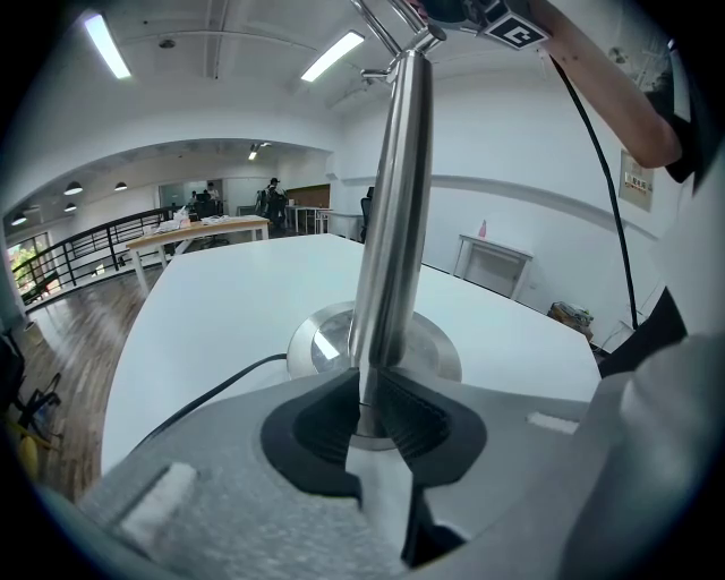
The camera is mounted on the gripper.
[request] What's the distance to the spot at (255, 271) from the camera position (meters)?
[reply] 0.339
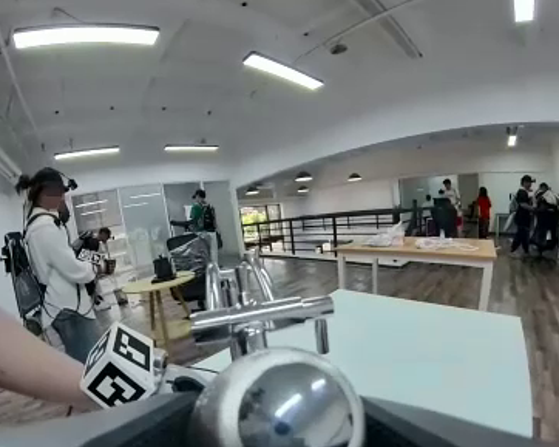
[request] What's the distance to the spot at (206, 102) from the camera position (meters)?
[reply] 4.723
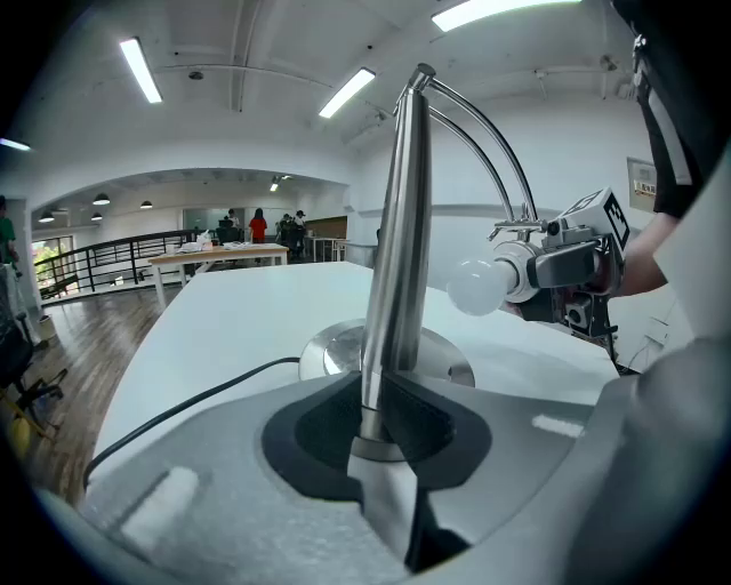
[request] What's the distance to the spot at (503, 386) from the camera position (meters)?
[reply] 0.157
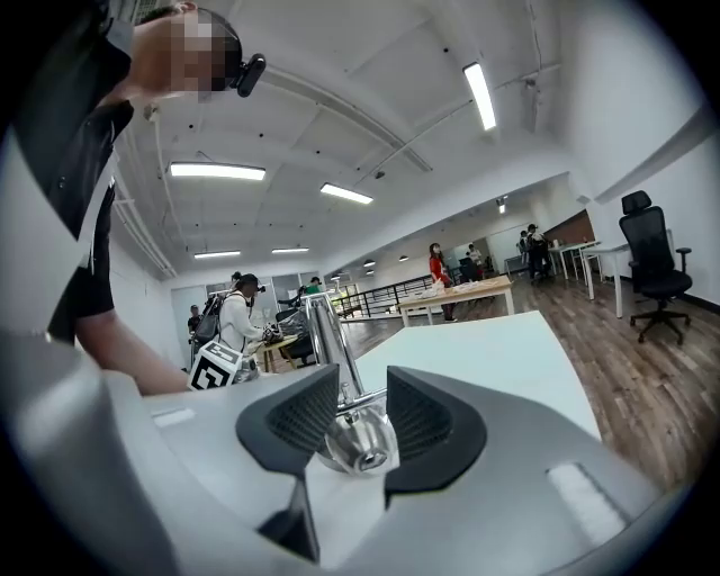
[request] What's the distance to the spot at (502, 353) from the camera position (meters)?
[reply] 0.344
